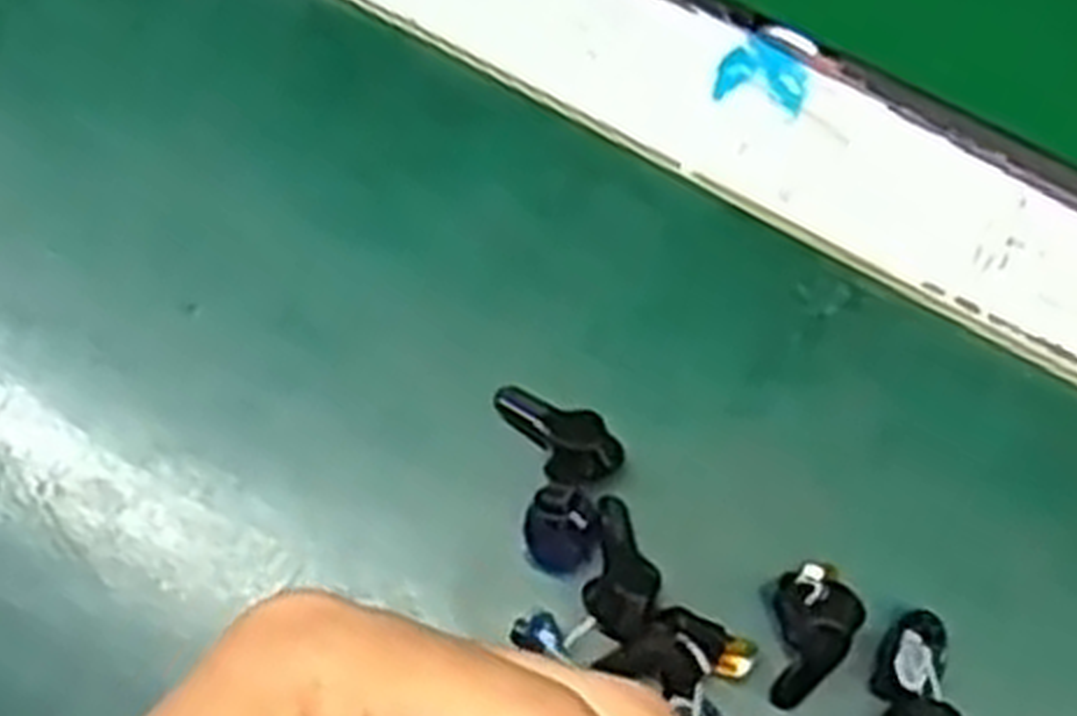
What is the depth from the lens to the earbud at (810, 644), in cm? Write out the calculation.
Edge pixels: (803, 561), (802, 701)
Physical size parallel to the image plane ~ 2.9 cm
Size in the image = sqrt((803 - 802)**2 + (701 - 561)**2) = 140 px
Focal length ~ 1530 px
Distance = focal length * physical size / size in the image = 1530 * 2.9 / 140 = 31.7 cm
